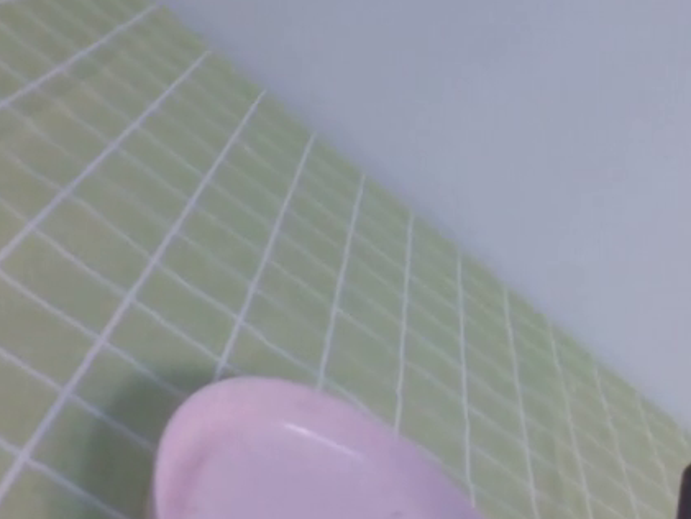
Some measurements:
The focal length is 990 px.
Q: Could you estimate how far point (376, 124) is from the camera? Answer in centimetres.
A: 71.8 cm from the camera.
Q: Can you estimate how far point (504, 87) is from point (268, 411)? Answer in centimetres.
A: Looks like 37.4 cm.
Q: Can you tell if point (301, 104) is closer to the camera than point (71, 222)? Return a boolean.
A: False
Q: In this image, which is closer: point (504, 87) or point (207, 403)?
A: Point (207, 403) is the nearer one.
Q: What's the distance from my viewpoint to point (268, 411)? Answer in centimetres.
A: Looks like 39.7 cm.
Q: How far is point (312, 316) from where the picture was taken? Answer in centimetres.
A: 50.6 cm from the camera.
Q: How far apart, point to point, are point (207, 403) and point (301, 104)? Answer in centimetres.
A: Approximately 38.9 cm.
